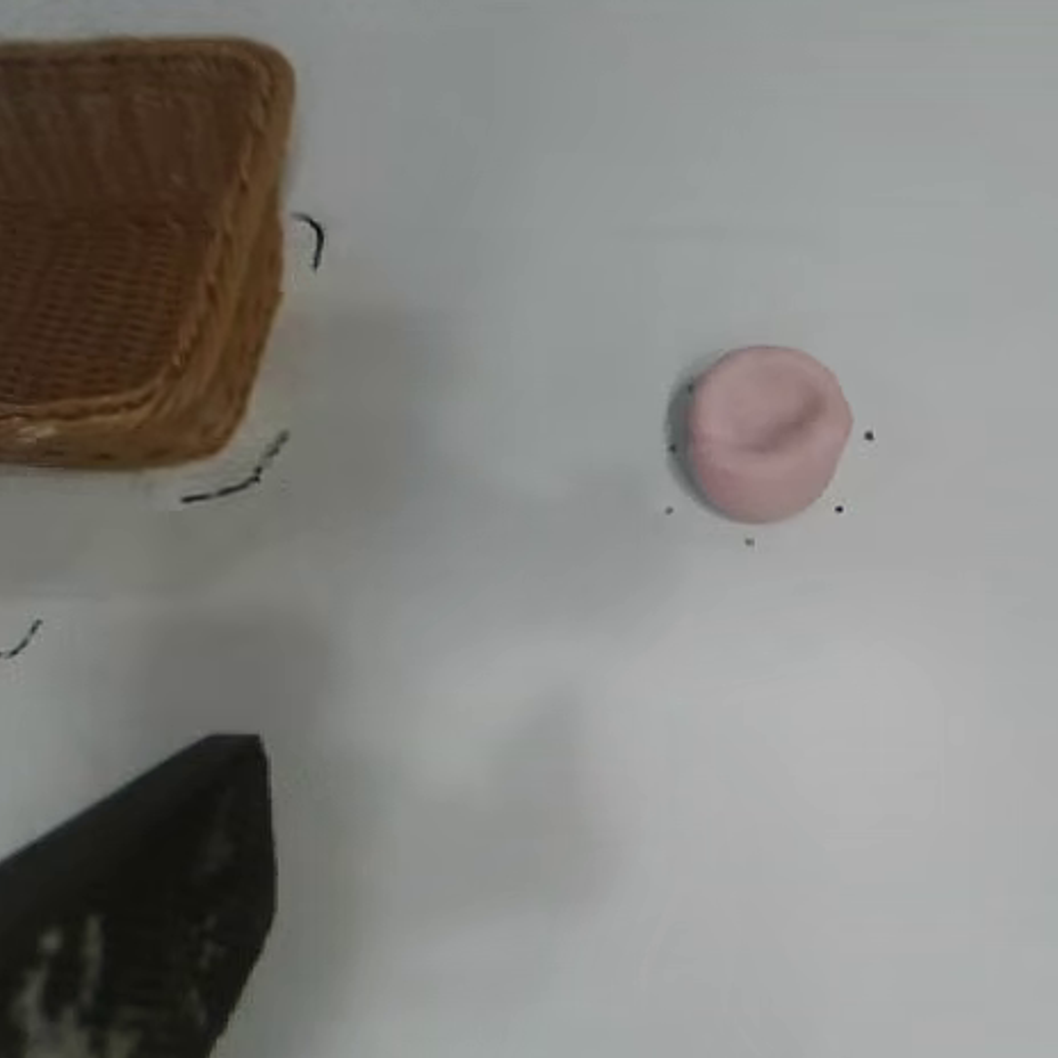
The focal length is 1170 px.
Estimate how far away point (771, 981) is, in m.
0.37
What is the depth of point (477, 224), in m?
0.53
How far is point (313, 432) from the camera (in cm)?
48.1
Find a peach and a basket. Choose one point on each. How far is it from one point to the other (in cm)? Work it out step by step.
Peach: at (760, 432), depth ≈ 42.7 cm
Basket: at (112, 254), depth ≈ 52.0 cm
Difference in the image plane ≈ 29.3 cm
Depth difference = 52.0 − 42.7 = 9.3 cm
Distance = √(difference in the image plane² + depth difference²) = √(29.3² + 9.3²) = 30.7 cm
